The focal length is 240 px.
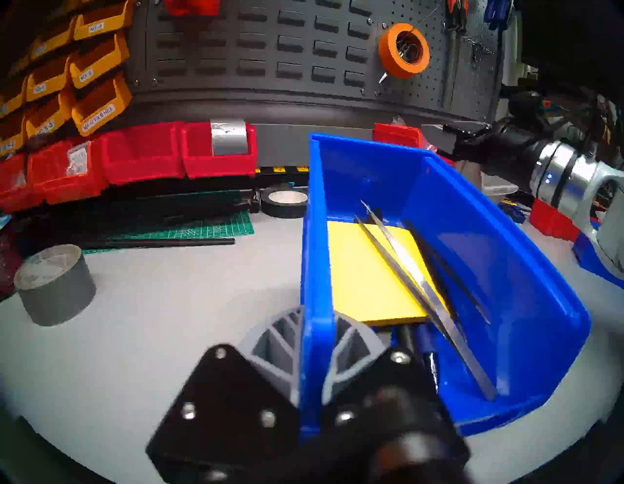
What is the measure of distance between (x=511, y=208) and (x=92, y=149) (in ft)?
2.755

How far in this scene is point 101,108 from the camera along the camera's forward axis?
288mm

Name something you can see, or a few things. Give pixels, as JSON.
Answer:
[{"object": "blue bin", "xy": [472, 270]}]

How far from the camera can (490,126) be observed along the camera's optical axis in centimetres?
25.6

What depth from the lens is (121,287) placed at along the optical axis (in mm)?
247

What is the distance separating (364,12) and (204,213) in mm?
527

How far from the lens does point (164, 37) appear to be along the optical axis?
32.5cm

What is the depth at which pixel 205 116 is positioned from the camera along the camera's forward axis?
0.447 metres

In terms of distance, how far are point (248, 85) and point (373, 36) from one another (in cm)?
29.5

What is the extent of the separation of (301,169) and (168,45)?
1.313ft

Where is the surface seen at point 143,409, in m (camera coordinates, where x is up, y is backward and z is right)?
(-0.118, -0.139, -0.119)

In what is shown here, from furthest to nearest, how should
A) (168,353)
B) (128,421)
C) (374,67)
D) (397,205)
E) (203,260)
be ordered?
1. (374,67)
2. (203,260)
3. (397,205)
4. (168,353)
5. (128,421)

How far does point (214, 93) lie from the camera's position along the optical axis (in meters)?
0.409

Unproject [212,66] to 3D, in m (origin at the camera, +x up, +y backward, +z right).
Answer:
(0.320, -0.381, -0.180)

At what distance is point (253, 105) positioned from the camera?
467 mm

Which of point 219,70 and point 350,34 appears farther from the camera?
point 350,34

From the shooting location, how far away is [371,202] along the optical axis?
0.723 ft

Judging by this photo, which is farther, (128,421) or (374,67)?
(374,67)
